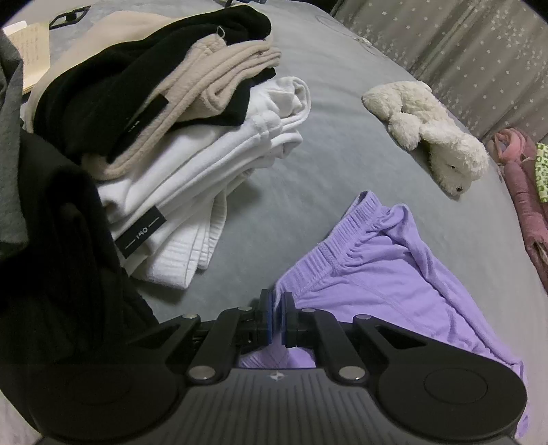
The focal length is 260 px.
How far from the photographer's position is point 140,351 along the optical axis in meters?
0.06

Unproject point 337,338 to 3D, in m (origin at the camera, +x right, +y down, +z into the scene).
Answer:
(0.020, 0.035, 0.077)

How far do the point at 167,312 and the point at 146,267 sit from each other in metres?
0.03

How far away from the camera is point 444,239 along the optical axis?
31.4 centimetres

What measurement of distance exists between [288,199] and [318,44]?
611 mm

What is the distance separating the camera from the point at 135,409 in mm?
39

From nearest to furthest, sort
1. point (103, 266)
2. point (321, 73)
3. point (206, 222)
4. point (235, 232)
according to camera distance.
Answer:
point (103, 266)
point (206, 222)
point (235, 232)
point (321, 73)

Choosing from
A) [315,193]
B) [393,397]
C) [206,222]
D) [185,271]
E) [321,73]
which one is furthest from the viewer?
[321,73]

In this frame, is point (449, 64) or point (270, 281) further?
point (449, 64)

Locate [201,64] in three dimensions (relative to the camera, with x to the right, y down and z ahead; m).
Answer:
(-0.035, -0.076, 0.094)

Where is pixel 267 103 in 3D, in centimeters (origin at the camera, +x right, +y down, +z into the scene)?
(-0.6, -7.0, 12.8)

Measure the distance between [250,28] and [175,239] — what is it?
5.34 inches

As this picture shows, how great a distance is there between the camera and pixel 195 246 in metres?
0.15

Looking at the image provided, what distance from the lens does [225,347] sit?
0.07 metres

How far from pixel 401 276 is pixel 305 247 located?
0.10 metres

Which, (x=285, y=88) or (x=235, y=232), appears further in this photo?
(x=235, y=232)

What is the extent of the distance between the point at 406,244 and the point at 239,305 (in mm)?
171

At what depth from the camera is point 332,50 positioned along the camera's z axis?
583mm

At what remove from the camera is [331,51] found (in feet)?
1.87

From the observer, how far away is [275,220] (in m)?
0.21

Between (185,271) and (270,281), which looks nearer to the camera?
(185,271)

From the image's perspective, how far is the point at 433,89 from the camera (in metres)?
1.71

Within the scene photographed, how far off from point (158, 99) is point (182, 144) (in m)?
0.03
